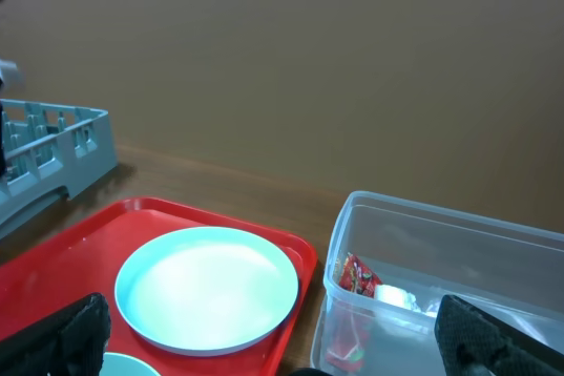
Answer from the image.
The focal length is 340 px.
the plate located at (207, 285) offset left or right of the jaws - 7.2 cm to the left
the plate located at (207, 285) depth along approach from the gripper tips - 21.8 cm
